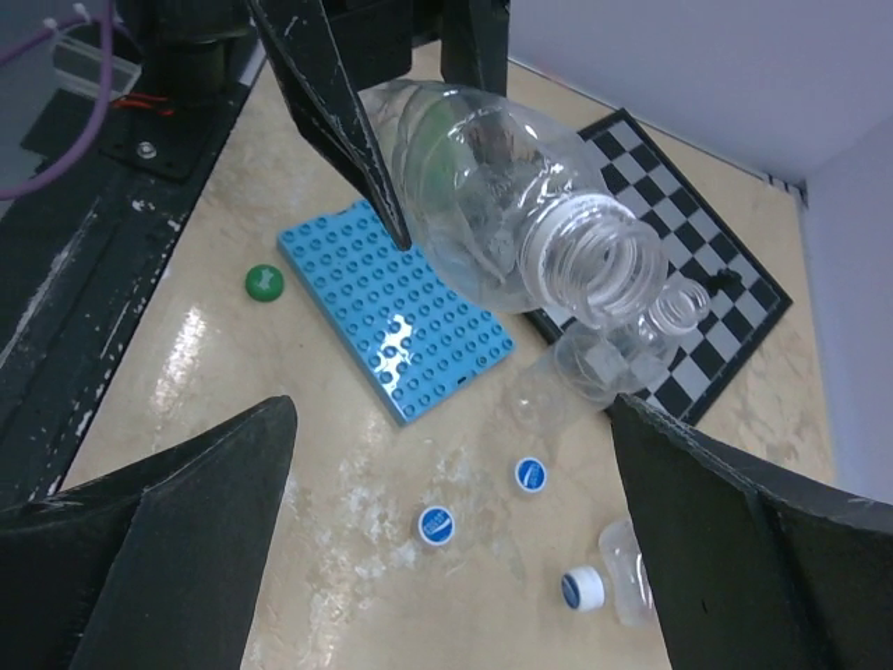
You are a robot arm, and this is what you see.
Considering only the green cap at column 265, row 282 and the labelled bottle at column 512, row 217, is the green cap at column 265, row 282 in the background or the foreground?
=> the background
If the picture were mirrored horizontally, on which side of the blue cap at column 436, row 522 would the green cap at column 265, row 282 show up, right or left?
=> right
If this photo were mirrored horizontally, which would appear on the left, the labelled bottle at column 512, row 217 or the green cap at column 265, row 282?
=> the labelled bottle
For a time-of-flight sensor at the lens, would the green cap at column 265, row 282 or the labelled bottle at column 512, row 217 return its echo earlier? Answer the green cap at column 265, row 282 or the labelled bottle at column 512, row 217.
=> the labelled bottle
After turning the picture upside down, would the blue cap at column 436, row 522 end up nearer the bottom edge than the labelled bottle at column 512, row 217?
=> no
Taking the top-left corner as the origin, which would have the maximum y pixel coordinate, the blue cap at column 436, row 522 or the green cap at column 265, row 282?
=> the blue cap
